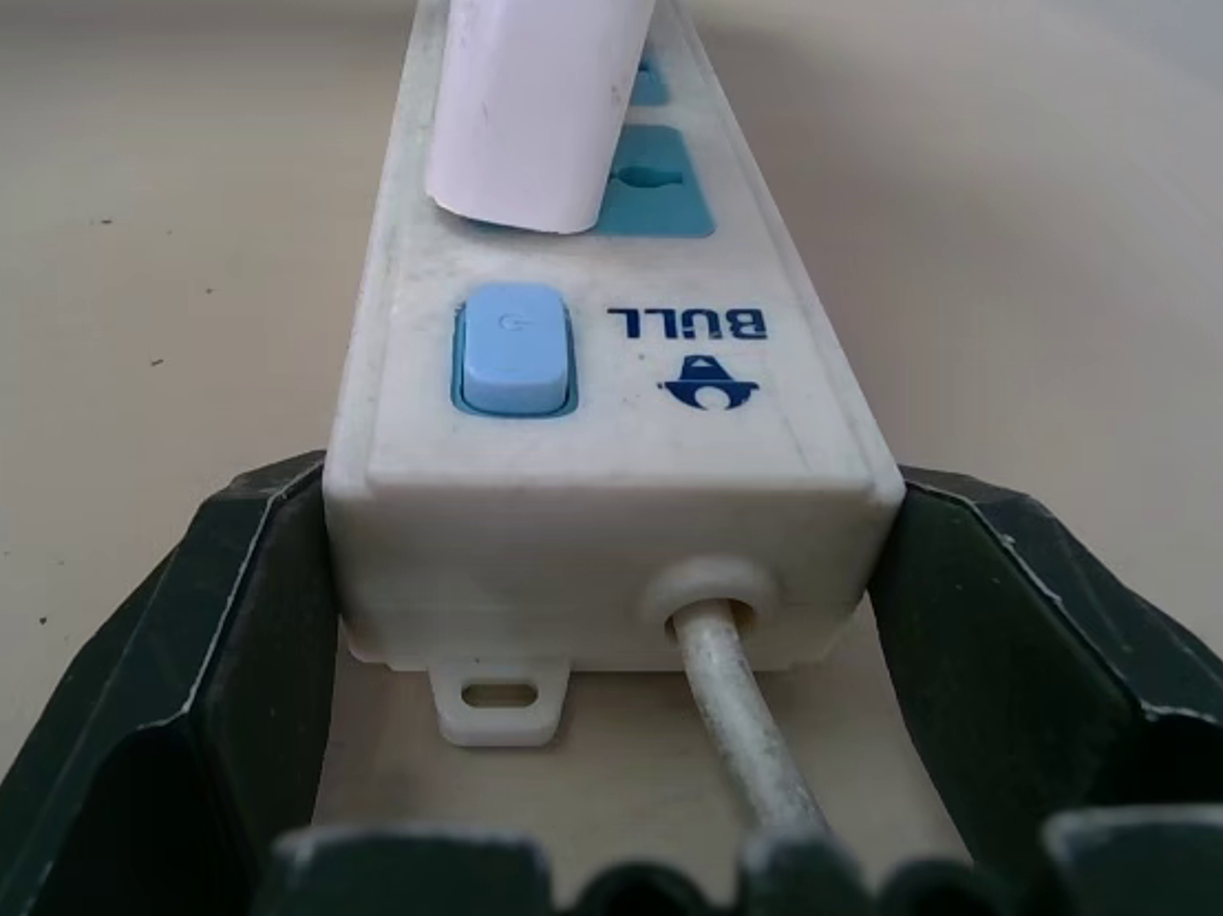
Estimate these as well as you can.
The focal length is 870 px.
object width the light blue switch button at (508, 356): 10 mm.
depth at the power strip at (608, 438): 82 mm.
